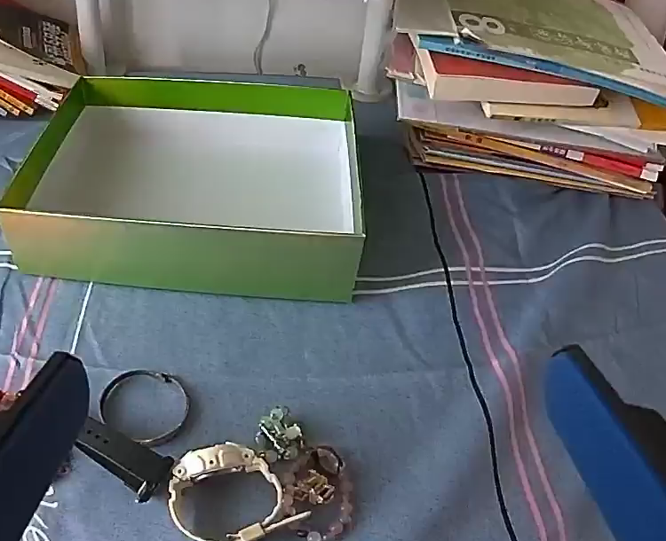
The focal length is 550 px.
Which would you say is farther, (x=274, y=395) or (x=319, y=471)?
(x=274, y=395)

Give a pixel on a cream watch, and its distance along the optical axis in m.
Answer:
(225, 487), 0.314 m

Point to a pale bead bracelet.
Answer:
(323,496)

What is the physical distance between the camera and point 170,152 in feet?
1.714

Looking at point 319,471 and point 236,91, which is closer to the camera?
point 319,471

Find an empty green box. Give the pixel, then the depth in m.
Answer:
(186, 190), 0.488 m

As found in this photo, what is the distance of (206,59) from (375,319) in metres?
0.456

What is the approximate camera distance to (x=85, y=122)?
0.495 meters

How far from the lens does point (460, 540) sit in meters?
0.303

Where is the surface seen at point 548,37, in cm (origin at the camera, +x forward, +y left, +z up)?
(43.9, -19.9, 20.7)

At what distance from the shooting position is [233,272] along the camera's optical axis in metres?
0.395

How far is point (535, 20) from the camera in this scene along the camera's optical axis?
455mm

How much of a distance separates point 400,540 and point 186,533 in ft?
0.410

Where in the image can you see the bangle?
[146,407]

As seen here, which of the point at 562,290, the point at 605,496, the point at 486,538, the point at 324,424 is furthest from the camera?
the point at 562,290

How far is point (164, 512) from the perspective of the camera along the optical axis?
0.973 ft

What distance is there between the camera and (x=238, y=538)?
0.284 m

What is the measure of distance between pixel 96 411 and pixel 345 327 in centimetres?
19.0

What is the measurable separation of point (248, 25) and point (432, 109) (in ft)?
1.003

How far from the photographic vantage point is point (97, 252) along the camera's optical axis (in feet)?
1.239

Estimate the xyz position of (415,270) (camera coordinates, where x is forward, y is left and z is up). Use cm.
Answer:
(45.5, -6.8, -0.1)
